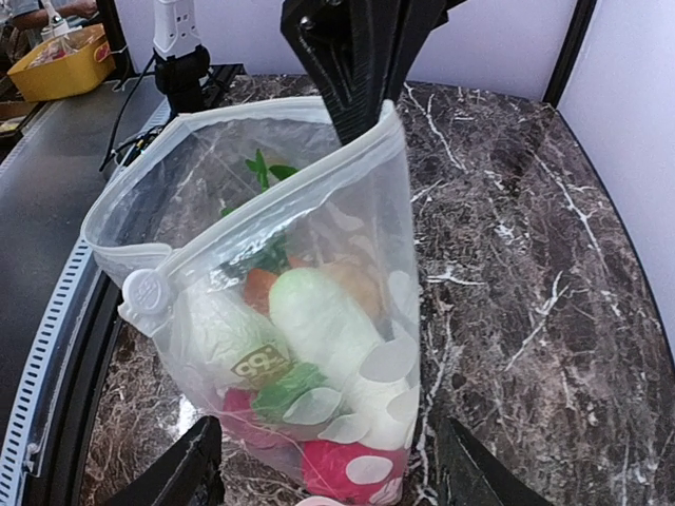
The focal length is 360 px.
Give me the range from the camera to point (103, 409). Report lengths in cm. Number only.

30.2

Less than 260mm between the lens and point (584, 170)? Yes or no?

No

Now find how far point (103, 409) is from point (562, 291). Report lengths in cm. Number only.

54.7

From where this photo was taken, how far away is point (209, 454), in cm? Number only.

8.2

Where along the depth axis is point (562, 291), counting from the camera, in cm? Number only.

38.8

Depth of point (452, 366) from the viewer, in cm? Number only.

34.0

